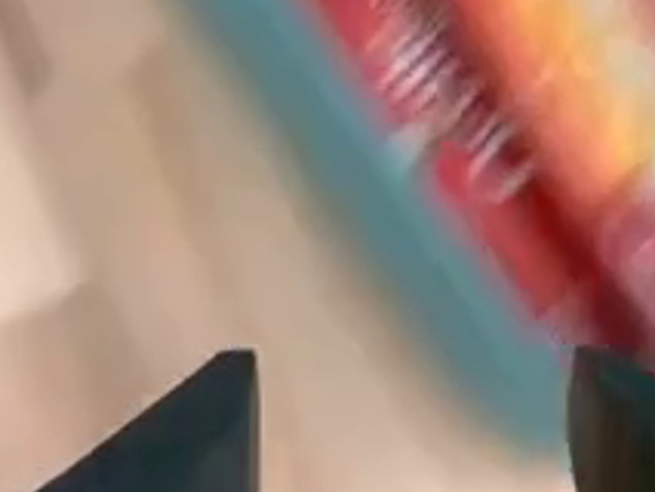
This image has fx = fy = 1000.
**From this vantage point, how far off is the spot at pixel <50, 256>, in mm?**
That's 246 mm.

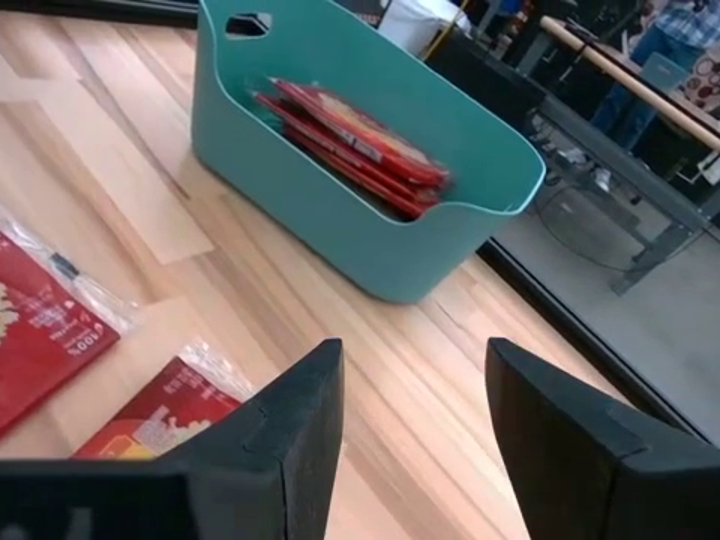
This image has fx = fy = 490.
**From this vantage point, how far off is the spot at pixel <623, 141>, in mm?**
That's 2513 mm.

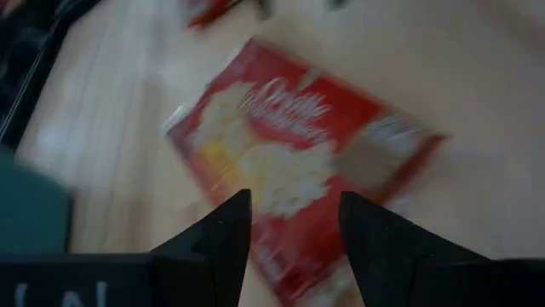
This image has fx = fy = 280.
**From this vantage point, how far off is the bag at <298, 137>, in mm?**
That's 145 mm.

